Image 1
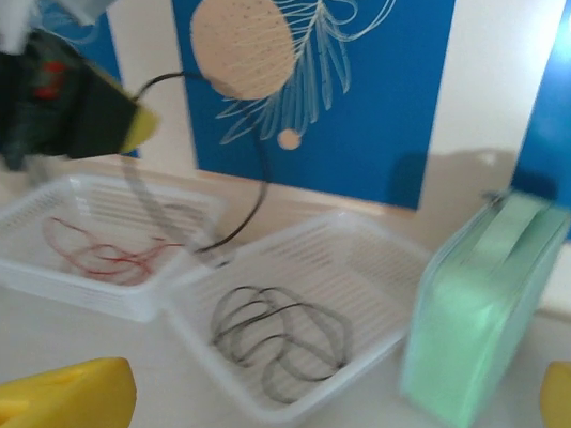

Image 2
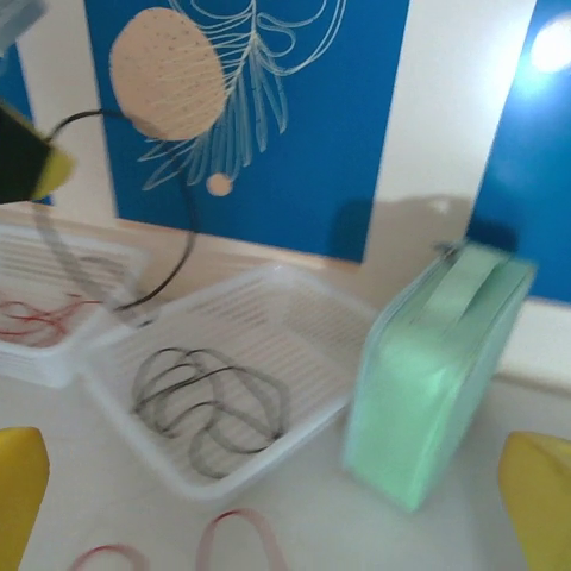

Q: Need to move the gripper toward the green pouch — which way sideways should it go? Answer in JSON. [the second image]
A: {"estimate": "right"}
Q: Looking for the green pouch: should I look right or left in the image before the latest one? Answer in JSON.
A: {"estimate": "right"}
